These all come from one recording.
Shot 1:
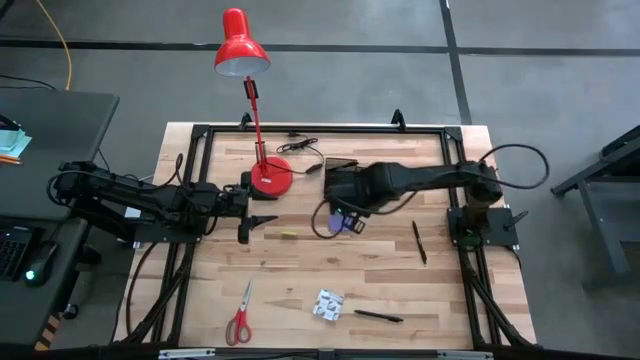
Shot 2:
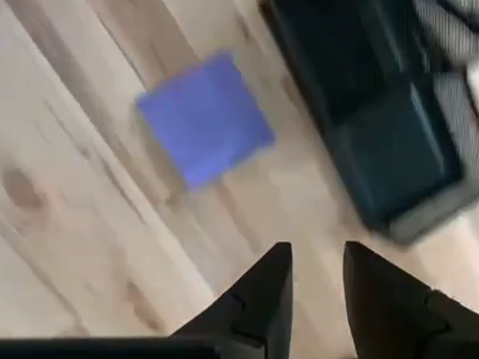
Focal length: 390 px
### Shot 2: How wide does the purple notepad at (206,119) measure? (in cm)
7.7

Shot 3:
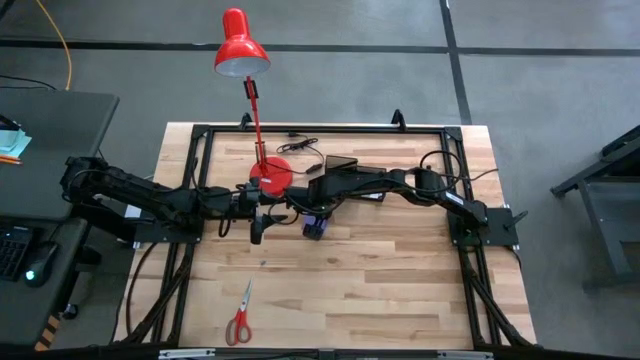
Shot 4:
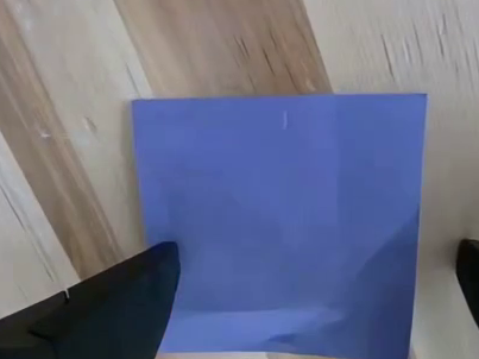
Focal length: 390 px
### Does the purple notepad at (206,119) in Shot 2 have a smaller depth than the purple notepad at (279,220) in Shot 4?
no

